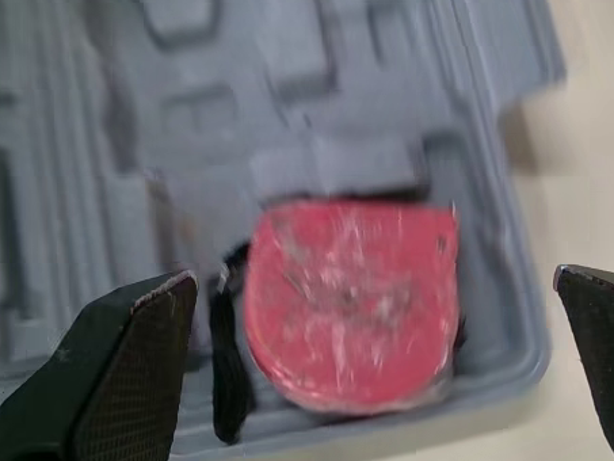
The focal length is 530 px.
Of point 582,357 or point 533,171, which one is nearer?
point 582,357

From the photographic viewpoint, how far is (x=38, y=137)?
15.7cm

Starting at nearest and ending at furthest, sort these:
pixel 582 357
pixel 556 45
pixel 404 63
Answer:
pixel 582 357, pixel 556 45, pixel 404 63

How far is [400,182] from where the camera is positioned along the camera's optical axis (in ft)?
0.500

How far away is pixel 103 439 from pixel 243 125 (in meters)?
0.118

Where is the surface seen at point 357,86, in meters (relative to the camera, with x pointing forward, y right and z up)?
(0.165, 0.016, 0.045)

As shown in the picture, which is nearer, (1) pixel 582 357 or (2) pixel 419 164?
(1) pixel 582 357

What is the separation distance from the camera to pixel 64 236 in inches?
5.93

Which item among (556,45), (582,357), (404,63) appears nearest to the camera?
(582,357)

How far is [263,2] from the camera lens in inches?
6.75

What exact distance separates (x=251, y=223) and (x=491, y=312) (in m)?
0.075

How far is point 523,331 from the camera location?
0.142 m

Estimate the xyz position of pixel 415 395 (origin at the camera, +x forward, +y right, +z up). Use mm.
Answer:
(129, 27, -40)

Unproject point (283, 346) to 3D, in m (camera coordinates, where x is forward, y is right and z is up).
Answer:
(0.132, -0.006, -0.029)

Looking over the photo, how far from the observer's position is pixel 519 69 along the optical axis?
0.477 feet

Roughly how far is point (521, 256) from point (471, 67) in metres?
0.056

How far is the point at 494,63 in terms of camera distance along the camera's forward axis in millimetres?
149

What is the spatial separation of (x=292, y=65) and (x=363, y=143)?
0.035 m

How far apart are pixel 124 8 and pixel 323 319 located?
11.9 cm

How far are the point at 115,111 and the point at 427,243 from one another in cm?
10.3

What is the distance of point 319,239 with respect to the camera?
143 millimetres

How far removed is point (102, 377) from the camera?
0.212ft
